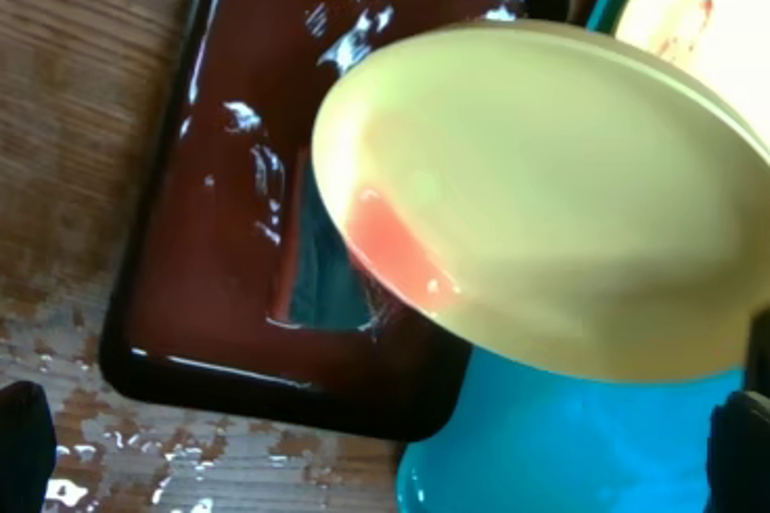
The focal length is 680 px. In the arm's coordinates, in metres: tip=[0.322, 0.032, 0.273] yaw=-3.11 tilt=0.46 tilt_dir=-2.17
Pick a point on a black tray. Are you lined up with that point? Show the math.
Black tray: at (237, 179)
Spot straight below the gripper: (235, 196)
Offset right in the picture ~ 0.001 m
Offset up in the picture ~ 0.010 m
Picture right, in the arm's axes = (cos(yaw), sin(yaw)) = (cos(-3.11), sin(-3.11)) = (-1.000, -0.032)
Picture up, in the arm's axes = (-sin(yaw), cos(yaw)) = (0.032, -1.000)
Move = offset right * picture right + offset up * picture up = 0.001 * (-1.000, -0.032) + 0.010 * (0.032, -1.000) = (-0.001, -0.010) m
Target = tip + move = (0.322, 0.032) + (-0.001, -0.010) = (0.321, 0.022) m
Distance to move = sqrt((-0.001)**2 + (-0.010)**2) = 0.010 m
Lined up (within 0.02 m)? 0.010 < 0.02, so yes
